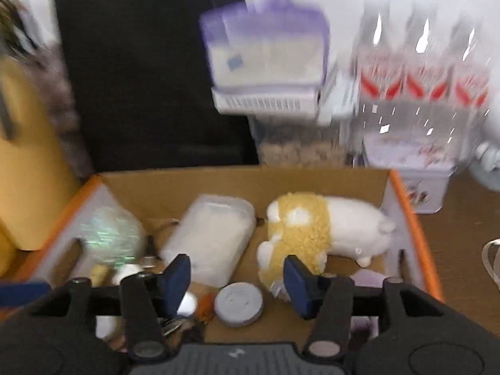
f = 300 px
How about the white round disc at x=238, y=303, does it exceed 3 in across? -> No
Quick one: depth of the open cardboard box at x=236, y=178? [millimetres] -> I'd estimate 293 mm.
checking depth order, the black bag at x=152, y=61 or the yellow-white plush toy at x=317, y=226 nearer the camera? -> The yellow-white plush toy is closer to the camera.
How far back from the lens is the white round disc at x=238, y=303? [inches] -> 9.2 in, roughly.
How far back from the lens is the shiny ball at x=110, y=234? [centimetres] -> It's roughly 26.9 cm from the lens.
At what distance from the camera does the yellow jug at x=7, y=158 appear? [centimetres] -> It's about 26.5 cm away.
